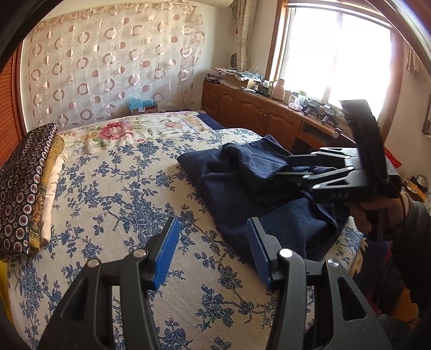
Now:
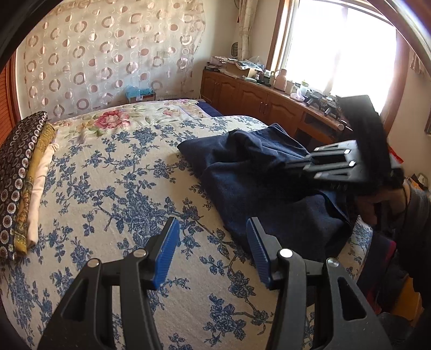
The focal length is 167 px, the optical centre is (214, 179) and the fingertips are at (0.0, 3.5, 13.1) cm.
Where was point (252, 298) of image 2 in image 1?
[239, 289]
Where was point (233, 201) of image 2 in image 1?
[225, 206]
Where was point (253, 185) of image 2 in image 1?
[243, 192]
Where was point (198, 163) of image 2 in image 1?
[195, 173]
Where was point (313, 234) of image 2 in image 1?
[295, 235]
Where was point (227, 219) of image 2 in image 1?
[218, 222]
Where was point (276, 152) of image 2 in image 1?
[267, 162]
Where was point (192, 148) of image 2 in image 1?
[190, 160]
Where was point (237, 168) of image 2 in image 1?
[229, 177]
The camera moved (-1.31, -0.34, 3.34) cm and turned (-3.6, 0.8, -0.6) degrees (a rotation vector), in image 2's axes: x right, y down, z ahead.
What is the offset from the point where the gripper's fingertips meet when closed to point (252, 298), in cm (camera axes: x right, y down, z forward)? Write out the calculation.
Same point in image 1: (239, 289)
Lens distortion: too large to triangulate
Depth by eye ≈ 13.3 cm
Right of the camera ≈ 3.9 cm
Down from the camera ≈ 12.0 cm
From the fingertips = (right, down, depth) - fingertips = (3.9, 12.0, 13.3) - (0.0, 3.5, 13.1) = (3.9, 8.5, 0.2) cm
Between the fingers? no
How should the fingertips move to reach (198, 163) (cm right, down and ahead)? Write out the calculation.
Same point in image 1: (195, 173)
Lens distortion: small
Corrected for the turn = (195, 173) rotated by (3.6, -0.8, 0.6) degrees = (193, 162)
Parallax in x = 193 - 198 = -5 px, too small to triangulate
Depth by eye ≈ 25.0 cm
Right of the camera = (x - centre x) × depth / focal length = (198 - 214) × 25.0 / 167 = -2.4 cm
Down from the camera = (y - centre y) × depth / focal length = (163 - 179) × 25.0 / 167 = -2.4 cm
From the fingertips = (right, down, depth) - fingertips = (-2.4, -2.4, 25.0) - (0.0, 3.5, 13.1) = (-2.4, -5.9, 11.9) cm
Between the fingers? no
